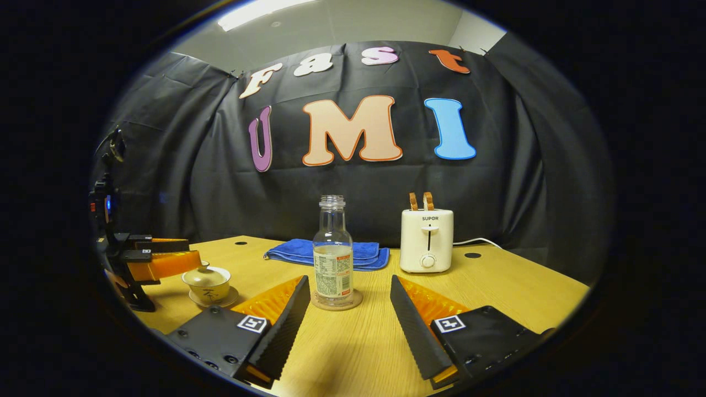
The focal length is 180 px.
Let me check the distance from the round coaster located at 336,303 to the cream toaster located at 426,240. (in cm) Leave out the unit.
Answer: 24.0
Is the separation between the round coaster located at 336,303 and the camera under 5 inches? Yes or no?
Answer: no
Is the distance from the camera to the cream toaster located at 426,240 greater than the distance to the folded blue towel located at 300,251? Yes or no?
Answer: no
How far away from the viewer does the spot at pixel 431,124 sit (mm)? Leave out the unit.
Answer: 548
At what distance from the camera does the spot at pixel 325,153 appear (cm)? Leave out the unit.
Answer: 64.8
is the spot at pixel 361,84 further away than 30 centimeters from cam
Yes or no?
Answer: yes
